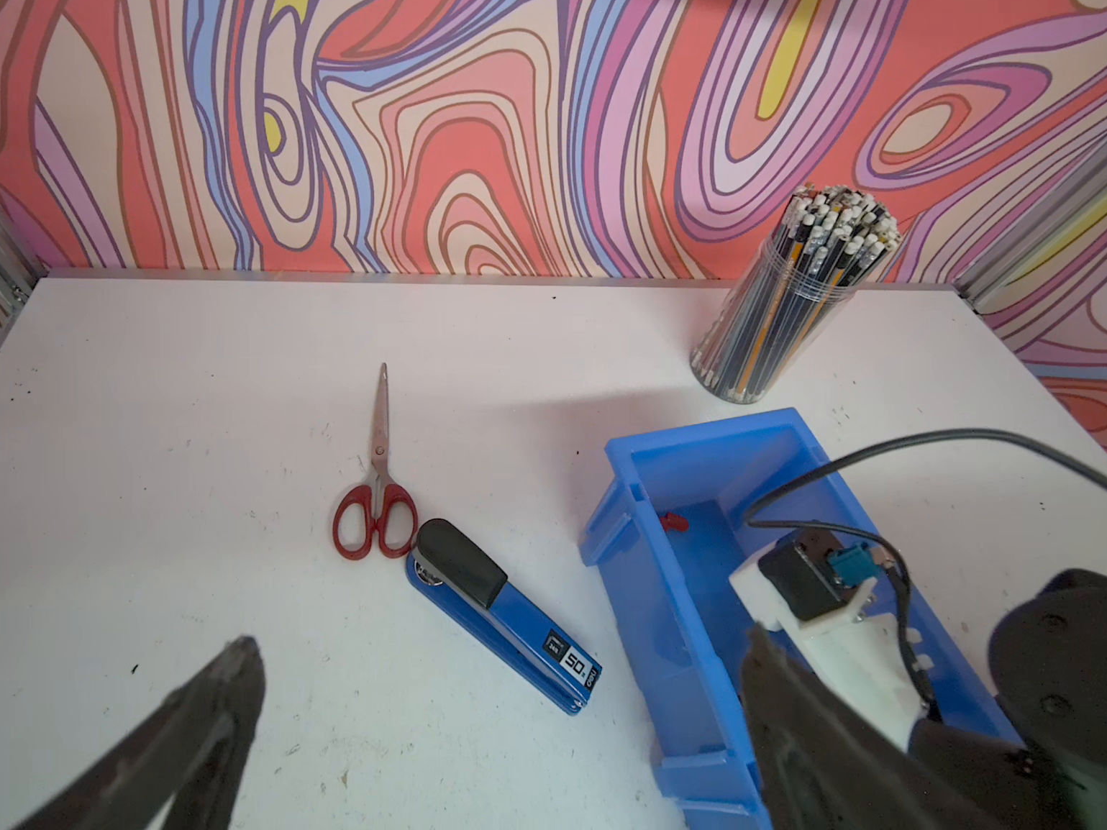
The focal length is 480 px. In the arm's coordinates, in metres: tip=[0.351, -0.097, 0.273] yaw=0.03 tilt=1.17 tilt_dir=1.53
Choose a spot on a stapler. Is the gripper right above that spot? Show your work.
Stapler: at (503, 618)
Spot straight below the gripper: (425, 770)
Error right in the image ≈ 0.040 m
Error up in the image ≈ 0.071 m
Image right, in the arm's axes = (cos(yaw), sin(yaw)) = (cos(0.03), sin(0.03)) = (1.000, 0.030)
Image up, in the arm's axes = (-sin(yaw), cos(yaw)) = (-0.030, 1.000)
Move = error right * image right + error up * image up = 0.040 * (1.000, 0.030) + 0.071 * (-0.030, 1.000) = (0.038, 0.072) m
Target = tip + move = (0.351, -0.097) + (0.038, 0.072) = (0.389, -0.025) m
Length of the move = sqrt(0.038^2 + 0.072^2) = 0.081 m
Lined up (within 0.02 m)? 0.081 >= 0.02, so no
